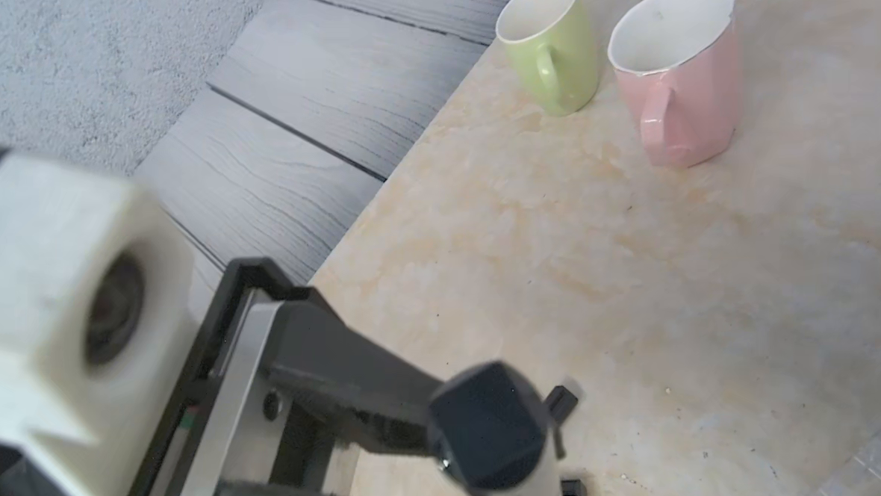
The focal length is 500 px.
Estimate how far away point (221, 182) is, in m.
0.584
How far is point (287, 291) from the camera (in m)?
0.151
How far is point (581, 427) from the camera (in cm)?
36.6
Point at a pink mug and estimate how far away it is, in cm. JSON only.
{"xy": [652, 37], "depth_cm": 37.6}
